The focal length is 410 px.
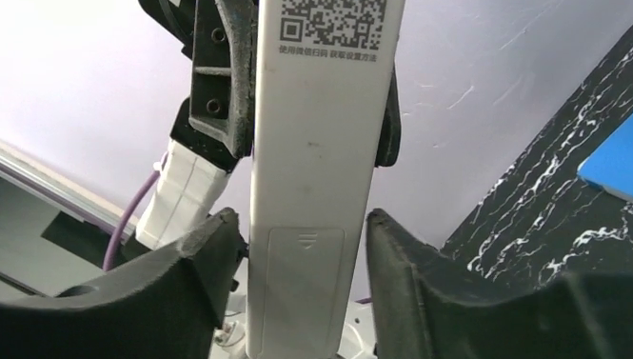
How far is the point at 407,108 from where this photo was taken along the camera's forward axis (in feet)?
2.393

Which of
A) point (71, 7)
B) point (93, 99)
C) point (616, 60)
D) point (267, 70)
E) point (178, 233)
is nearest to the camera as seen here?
point (267, 70)

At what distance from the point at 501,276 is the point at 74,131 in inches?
30.69

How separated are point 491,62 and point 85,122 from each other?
740mm

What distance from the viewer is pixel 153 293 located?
0.077m

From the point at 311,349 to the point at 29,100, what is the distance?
0.830 m

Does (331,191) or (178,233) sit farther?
(178,233)

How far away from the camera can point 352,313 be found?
0.504 metres

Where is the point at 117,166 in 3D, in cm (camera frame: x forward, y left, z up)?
(79.4, 38.3, 2.6)

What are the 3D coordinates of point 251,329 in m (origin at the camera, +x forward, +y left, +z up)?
(0.144, 0.022, -0.051)

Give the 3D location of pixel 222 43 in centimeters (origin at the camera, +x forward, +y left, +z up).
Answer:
(17.2, 4.0, 5.7)

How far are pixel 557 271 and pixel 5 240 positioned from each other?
363.4cm

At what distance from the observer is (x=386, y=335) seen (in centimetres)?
9.8

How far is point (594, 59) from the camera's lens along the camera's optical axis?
68.0cm

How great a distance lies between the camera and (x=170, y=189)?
37.4cm

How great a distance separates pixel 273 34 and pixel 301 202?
4.8 cm

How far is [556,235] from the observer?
21.51 inches

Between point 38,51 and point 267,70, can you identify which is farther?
point 38,51

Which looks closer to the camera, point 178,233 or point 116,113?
point 178,233

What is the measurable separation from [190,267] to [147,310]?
0.026 meters

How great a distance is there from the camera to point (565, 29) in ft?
2.192

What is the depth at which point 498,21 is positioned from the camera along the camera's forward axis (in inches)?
26.38

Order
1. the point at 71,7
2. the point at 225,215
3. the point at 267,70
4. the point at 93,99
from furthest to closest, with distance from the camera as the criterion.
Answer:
the point at 93,99 → the point at 71,7 → the point at 225,215 → the point at 267,70
